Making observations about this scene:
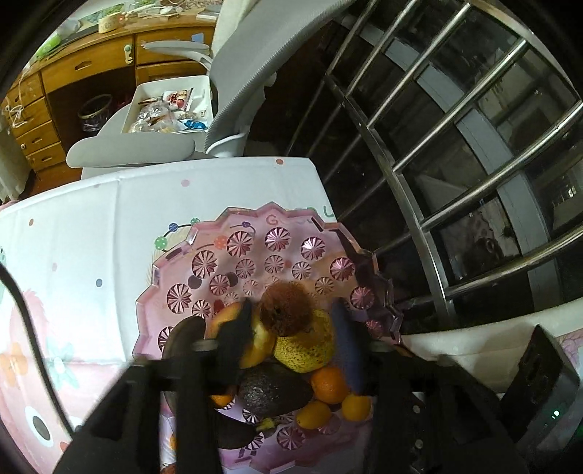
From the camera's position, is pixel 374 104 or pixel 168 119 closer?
pixel 374 104

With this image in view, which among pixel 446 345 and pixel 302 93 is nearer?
pixel 446 345

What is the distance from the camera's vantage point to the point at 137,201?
24.8cm

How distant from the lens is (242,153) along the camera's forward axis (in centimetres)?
46.8

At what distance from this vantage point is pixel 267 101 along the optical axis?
0.619m

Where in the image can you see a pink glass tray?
(276,233)

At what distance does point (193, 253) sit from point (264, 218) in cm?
8.1

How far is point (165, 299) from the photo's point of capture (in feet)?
0.577

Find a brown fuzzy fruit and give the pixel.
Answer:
(287, 306)

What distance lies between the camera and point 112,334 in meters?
0.183

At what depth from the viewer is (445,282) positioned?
0.978 ft

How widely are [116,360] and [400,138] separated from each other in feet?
1.773

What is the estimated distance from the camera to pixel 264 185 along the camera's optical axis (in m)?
0.325

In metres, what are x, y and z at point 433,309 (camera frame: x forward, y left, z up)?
(0.311, -0.239, -0.103)

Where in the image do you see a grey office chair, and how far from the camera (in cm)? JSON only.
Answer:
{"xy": [234, 79], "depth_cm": 33.9}

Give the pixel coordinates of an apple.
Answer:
[254,339]

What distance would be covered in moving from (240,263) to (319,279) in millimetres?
96

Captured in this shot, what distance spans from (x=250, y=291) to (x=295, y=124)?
0.618m

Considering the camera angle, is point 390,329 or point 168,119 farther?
point 168,119

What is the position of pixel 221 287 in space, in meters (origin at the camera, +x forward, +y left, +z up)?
(0.231, 0.074, -0.043)

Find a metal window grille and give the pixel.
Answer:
[455, 145]

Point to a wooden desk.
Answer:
(73, 84)

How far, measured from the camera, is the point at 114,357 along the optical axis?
0.571 ft
